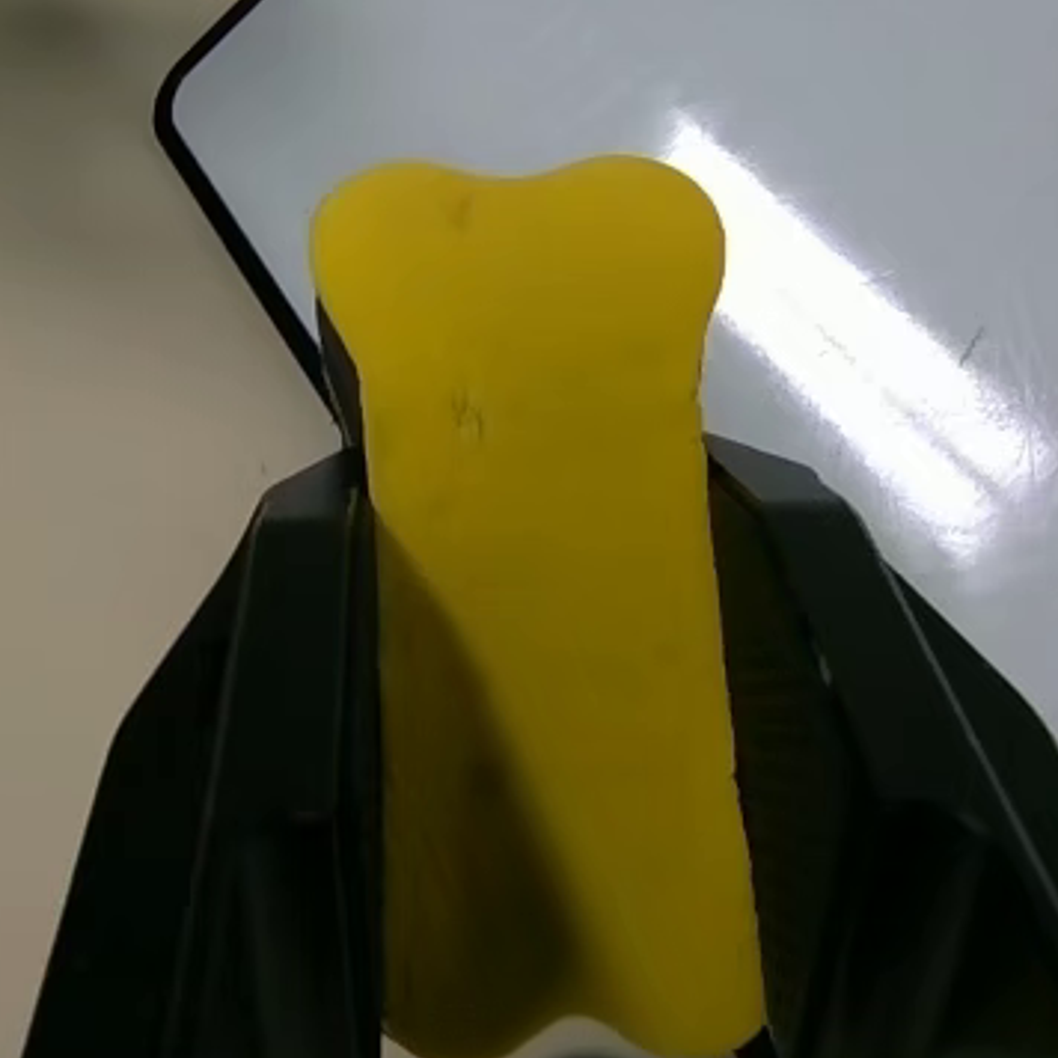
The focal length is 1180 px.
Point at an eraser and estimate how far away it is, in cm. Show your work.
Pixel: (545, 655)
Endpoints: (513, 178), (559, 1015)
Size in the image = sqrt((559 - 513)^2 + (1015 - 178)^2) = 838 px
Real size ≈ 6.1 cm
Depth = focal length * real size / size in the image = 1180 * 6.1 / 838 = 8.6 cm
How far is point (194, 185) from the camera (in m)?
0.23
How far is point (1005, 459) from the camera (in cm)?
14.8
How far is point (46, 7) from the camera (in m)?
0.27
